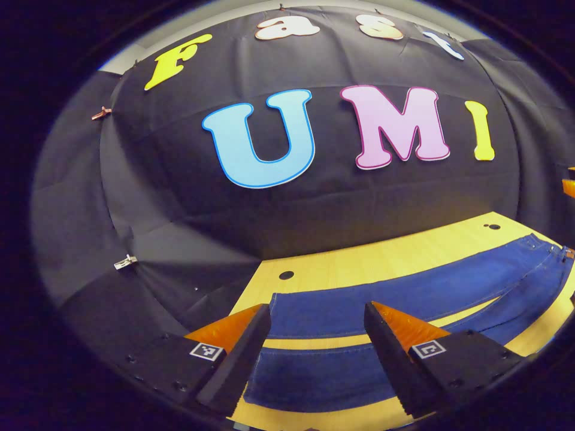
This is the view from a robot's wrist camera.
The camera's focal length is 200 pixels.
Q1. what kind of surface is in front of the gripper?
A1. it's a light yellowish wooden table.

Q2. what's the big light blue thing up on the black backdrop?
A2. it's a cutout of the letter u.

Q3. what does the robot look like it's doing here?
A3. it seems to be handling or folding a pair of blue jeans.

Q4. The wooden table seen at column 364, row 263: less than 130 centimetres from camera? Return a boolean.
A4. true

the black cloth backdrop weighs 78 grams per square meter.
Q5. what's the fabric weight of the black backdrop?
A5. it's 78 grams per square meter.

